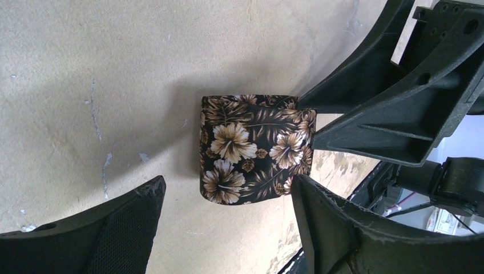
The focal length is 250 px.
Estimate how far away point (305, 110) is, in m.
0.170
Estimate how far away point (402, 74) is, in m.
0.199
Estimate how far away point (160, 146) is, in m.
0.172
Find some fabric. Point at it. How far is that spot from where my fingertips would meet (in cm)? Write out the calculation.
Where the fingertips would meet: pixel (232, 181), depth ≈ 14.8 cm
Fabric: pixel (256, 131), depth ≈ 15.4 cm
Forward = object depth - fingertip depth = 15.4 - 14.8 = 0.6 cm
Right of the fingertips ≈ 1.5 cm
Down from the fingertips ≈ -3.0 cm
Distance = √(forward² + right² + down²) = √(0.6² + 1.5² + (-3.0)²) = 3.4 cm
